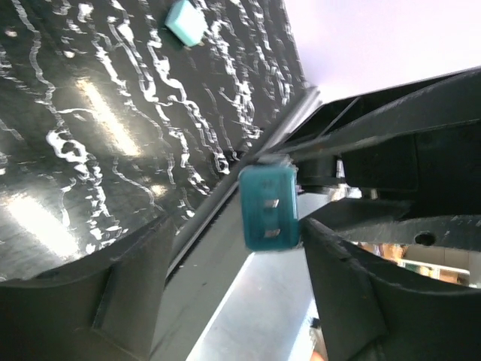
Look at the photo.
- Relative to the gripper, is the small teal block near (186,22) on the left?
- Yes
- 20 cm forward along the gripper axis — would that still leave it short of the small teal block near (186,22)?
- Yes
